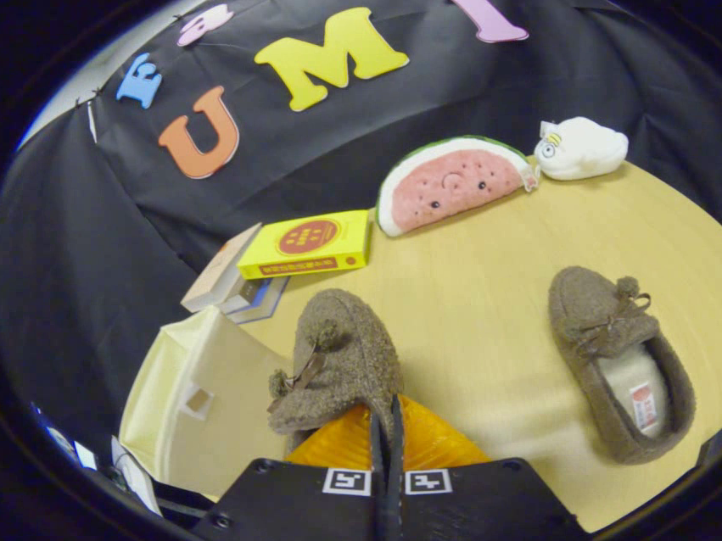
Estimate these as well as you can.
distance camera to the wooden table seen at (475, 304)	319mm.
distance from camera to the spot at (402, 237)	523mm.
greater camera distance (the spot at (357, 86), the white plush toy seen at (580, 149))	The spot at (357, 86).
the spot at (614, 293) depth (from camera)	157mm.
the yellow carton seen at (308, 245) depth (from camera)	518mm.
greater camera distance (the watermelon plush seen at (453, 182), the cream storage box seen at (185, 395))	The watermelon plush.
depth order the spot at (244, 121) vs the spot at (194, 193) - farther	The spot at (194, 193).
